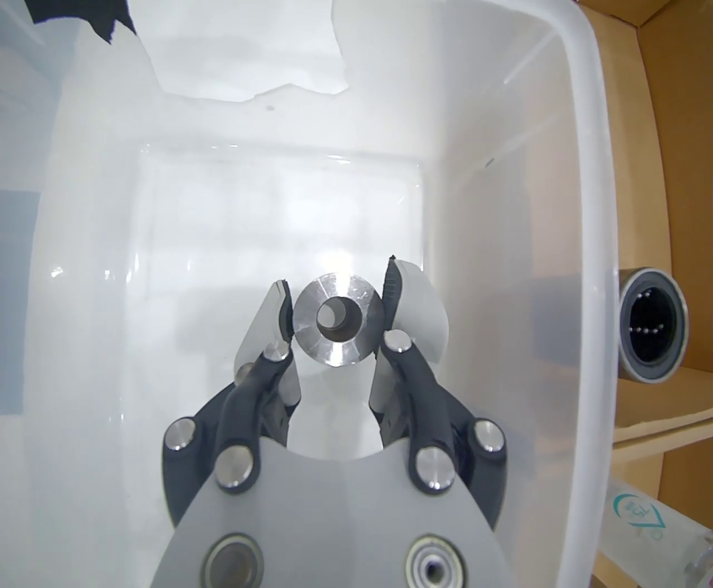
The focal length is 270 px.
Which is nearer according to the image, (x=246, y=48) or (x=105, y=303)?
(x=246, y=48)

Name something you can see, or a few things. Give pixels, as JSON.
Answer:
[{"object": "clear plastic bin", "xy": [580, 222]}, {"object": "silver metal ring", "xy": [312, 334]}]

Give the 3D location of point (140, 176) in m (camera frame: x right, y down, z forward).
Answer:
(-0.116, -0.059, 0.143)

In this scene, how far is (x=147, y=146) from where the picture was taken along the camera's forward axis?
0.143 meters

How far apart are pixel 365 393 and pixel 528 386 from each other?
0.304 feet

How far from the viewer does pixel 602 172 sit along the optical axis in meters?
0.073

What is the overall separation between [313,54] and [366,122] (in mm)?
45

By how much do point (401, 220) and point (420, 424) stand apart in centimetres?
12.4

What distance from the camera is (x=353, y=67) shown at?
101 mm

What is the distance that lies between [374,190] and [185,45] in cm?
10.8

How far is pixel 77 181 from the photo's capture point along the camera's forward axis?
0.118m

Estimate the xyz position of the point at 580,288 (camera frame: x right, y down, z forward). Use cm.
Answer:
(6.7, 0.2, 7.3)

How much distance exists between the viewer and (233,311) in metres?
0.149

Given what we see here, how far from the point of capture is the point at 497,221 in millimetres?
108

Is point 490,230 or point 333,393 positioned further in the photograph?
point 333,393

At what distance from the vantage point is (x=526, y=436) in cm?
8.8

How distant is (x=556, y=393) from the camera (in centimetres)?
7.8
